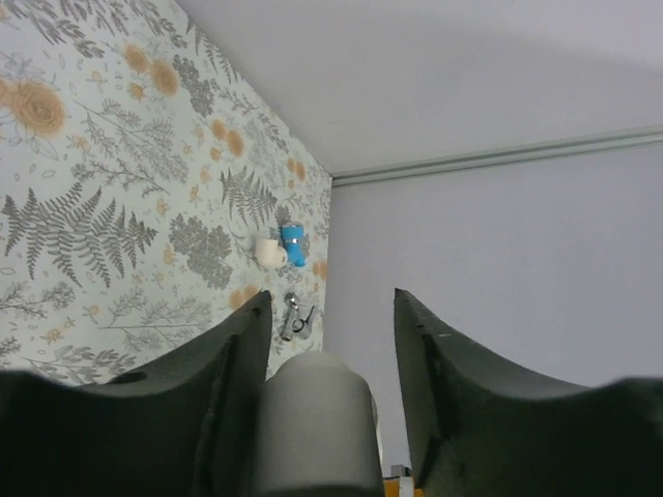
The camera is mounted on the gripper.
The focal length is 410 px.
Is the distance from the camera to the surface at [558, 191] smaller than the distance from the camera to the surface at [153, 15]? Format: JSON
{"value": false}
Checking: how far is the surface at [141, 355] from the surface at [153, 15]? [cm] Format: JSON
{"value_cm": 40.1}
Checking: how far is the surface at [278, 437] from my camera right now? [cm] Format: JSON
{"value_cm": 9.9}
How far is the surface at [558, 191] away from the surface at [404, 243]? [cm] Format: JSON
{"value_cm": 33.2}
What distance is the surface at [141, 355] from the camera at? [cm] Format: JSON
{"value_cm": 43.6}
Between the surface at [246, 88] and the surface at [436, 381], which is nearer the lens? Format: JSON
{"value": "surface at [436, 381]"}
How far is the surface at [404, 243] from where the picture was taken? [cm] Format: JSON
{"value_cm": 91.3}
